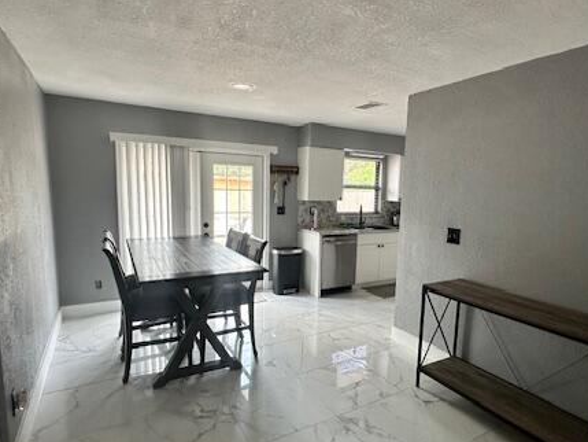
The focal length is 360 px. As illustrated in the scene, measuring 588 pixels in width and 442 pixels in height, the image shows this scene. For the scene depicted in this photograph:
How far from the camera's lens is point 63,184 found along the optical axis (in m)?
3.76

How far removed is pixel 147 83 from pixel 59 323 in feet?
7.96

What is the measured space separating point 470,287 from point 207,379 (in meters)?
2.00

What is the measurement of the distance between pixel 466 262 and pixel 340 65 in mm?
1666

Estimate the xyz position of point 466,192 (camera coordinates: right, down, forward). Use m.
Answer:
(1.29, -0.20, 2.57)

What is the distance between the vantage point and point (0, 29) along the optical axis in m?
2.09

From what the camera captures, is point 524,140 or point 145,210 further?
point 145,210

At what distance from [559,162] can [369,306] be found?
8.97 ft

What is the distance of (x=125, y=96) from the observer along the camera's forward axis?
3611 millimetres

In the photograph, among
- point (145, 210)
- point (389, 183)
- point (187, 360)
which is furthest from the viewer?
point (389, 183)

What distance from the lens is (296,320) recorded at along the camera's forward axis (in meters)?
3.79

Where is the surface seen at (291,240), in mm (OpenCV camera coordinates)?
(-13, 296, 5027)

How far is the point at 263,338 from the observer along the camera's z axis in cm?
333

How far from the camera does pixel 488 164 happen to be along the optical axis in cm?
241

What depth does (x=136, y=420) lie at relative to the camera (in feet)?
7.15

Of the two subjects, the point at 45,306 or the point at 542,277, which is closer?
the point at 542,277

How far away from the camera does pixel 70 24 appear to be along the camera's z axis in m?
2.01

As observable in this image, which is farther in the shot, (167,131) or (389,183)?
(389,183)

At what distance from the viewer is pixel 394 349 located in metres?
3.08

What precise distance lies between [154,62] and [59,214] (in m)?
2.11

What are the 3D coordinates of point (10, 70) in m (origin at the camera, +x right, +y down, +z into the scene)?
(-1.63, -0.86, 2.24)

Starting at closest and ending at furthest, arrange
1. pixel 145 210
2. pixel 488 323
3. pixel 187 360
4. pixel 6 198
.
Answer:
pixel 6 198 → pixel 488 323 → pixel 187 360 → pixel 145 210

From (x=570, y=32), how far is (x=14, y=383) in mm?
3279
